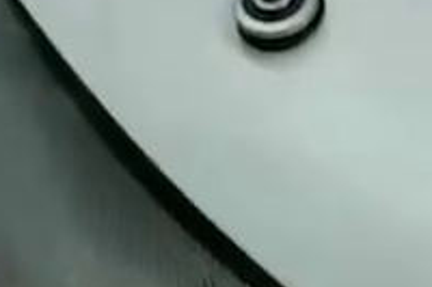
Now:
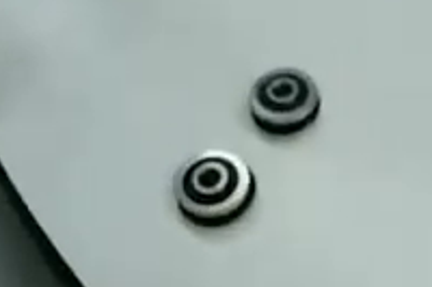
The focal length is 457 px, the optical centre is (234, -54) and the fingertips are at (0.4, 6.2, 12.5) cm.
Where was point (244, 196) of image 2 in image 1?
[311, 14]
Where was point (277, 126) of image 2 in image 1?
out of view
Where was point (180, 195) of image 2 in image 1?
[238, 13]
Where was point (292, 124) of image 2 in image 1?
out of view
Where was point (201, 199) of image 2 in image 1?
[263, 16]
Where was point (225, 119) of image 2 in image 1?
out of view
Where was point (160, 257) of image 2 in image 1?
[218, 95]
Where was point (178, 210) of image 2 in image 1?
[236, 31]
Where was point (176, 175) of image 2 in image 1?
out of view
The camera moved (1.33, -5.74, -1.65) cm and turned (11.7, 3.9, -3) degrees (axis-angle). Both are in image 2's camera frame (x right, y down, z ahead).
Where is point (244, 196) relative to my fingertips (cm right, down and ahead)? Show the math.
Match in image 1: (311, 14)
Lens distortion: too large to triangulate
Estimated depth ≈ 21.5 cm
Right of the camera ≈ 0.5 cm
Down from the camera ≈ 13.1 cm
From the fingertips = (right, down, depth) - fingertips = (0.5, 13.1, 21.5) - (0.4, 6.2, 12.5) = (0.1, 6.9, 9.0) cm
Would closing now pinch that exact spot? no
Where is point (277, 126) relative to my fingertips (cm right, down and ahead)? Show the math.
Match in image 1: out of view, so can't triangulate
Estimated depth ≈ 25.4 cm
Right of the camera ≈ 2.5 cm
Down from the camera ≈ 10.6 cm
From the fingertips = (right, down, depth) - fingertips = (2.5, 10.6, 25.4) - (0.4, 6.2, 12.5) = (2.1, 4.4, 12.9) cm
Would closing now pinch that exact spot? no
